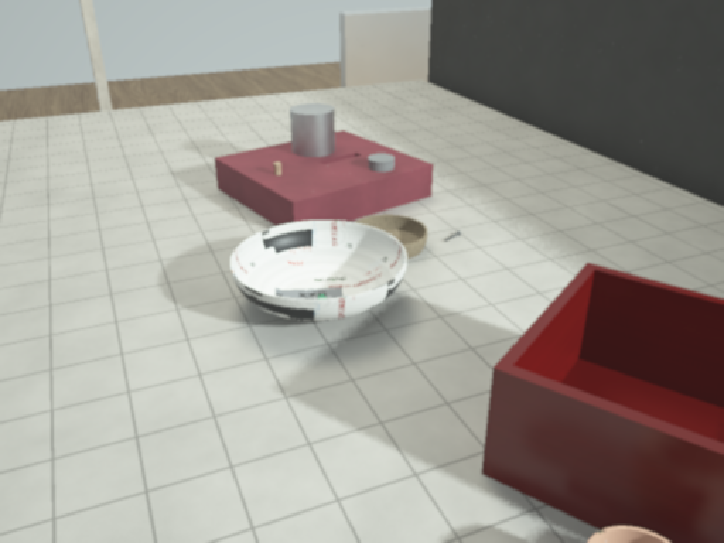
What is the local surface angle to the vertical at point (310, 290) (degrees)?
90
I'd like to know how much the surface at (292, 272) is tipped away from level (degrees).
25
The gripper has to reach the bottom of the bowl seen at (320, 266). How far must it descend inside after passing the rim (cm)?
3.9
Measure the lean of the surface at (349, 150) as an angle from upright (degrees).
89
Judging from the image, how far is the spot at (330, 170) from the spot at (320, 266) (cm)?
17.6
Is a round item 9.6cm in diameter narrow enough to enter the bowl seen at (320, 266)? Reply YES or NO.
YES.
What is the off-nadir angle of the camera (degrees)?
62
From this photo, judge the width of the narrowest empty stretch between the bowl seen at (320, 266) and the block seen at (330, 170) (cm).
5.6
